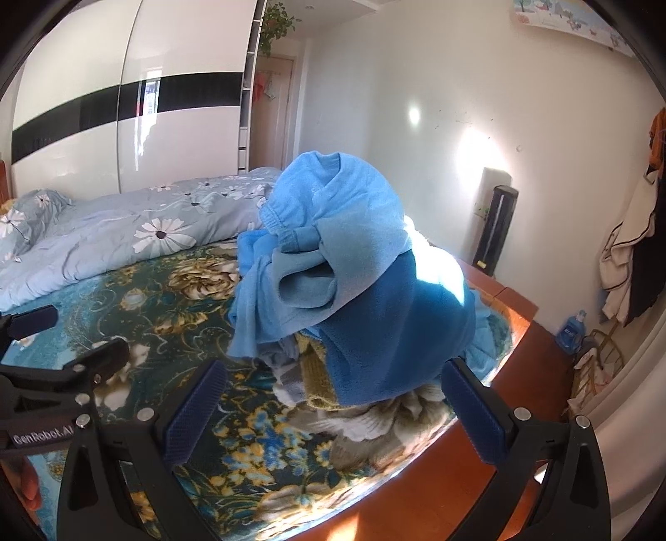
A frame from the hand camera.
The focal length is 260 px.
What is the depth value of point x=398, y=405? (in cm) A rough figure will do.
32
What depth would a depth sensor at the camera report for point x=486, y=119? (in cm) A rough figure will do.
127
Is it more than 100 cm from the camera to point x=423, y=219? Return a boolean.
True
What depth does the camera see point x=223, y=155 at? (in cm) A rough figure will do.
173
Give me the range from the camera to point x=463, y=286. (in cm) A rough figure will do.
34
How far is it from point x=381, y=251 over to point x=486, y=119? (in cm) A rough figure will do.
185
